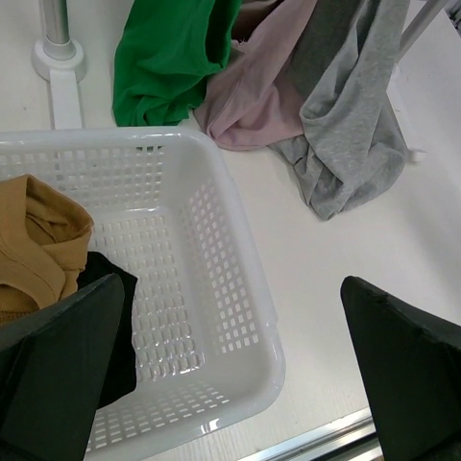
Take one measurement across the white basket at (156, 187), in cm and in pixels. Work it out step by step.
Actual span ≈ 26.8 cm
Edge pixels: (66, 131), (215, 429)
Span in pixels = √((215 − 66)² + (429 − 131)²) = 333 px
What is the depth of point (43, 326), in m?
0.090
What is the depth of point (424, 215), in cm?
56.6
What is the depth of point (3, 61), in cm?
44.6
